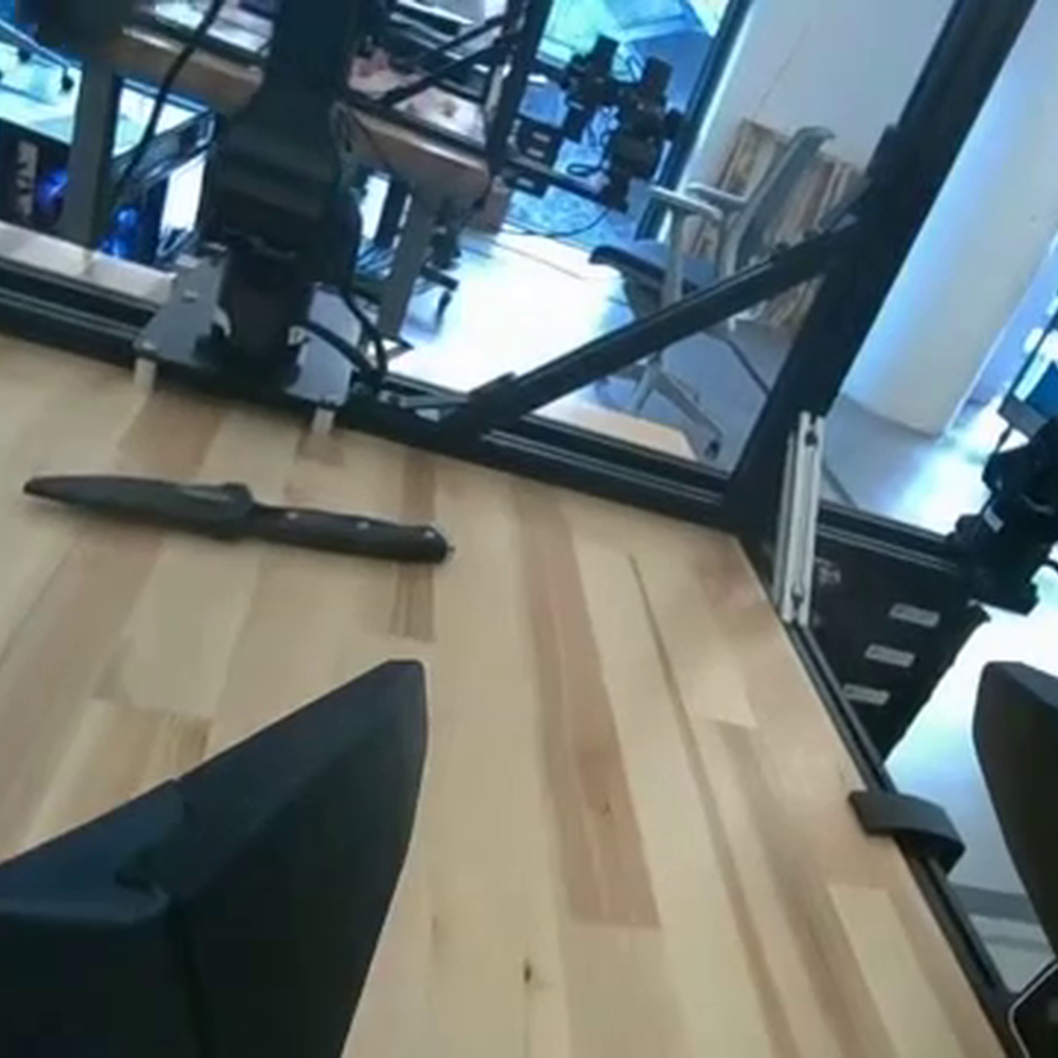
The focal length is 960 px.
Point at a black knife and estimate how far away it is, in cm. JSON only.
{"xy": [218, 512], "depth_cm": 47.0}
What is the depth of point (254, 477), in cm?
53.4
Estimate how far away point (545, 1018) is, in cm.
31.3
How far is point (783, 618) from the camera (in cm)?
62.7
